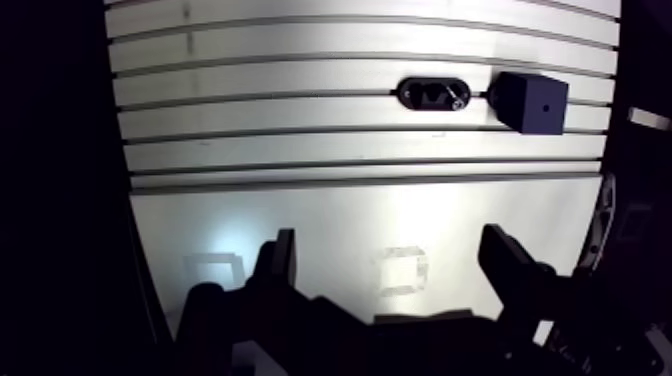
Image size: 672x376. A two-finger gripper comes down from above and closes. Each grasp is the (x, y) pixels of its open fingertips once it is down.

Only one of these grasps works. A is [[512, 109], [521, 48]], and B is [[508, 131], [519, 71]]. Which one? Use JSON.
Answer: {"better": "B", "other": "finger_hits_object"}

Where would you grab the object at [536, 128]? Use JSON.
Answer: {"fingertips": [[513, 133], [524, 70]]}

